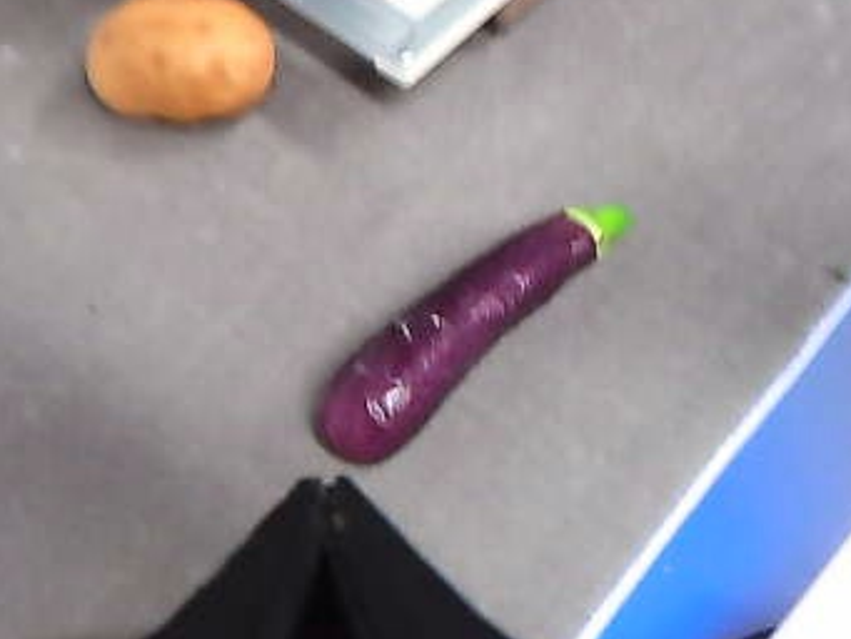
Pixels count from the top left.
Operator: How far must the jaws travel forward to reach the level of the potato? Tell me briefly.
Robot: Still 43.1 cm.
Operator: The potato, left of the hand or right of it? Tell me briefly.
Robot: Left for the potato.
